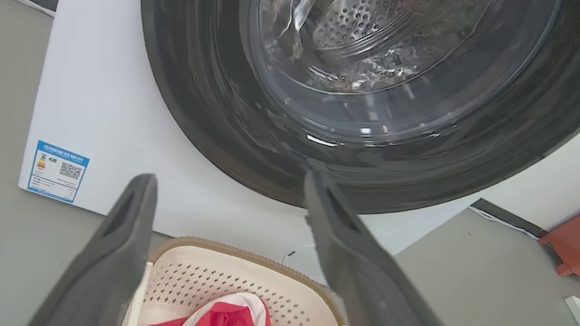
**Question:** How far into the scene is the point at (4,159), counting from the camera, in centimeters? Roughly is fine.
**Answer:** 52 cm

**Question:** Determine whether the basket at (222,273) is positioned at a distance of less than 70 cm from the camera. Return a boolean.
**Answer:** true

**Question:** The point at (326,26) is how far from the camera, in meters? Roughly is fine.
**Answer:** 0.41 m

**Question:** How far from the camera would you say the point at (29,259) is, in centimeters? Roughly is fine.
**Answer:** 46 cm

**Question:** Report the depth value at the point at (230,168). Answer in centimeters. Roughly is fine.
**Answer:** 46 cm

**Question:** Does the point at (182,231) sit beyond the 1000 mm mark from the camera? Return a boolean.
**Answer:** false

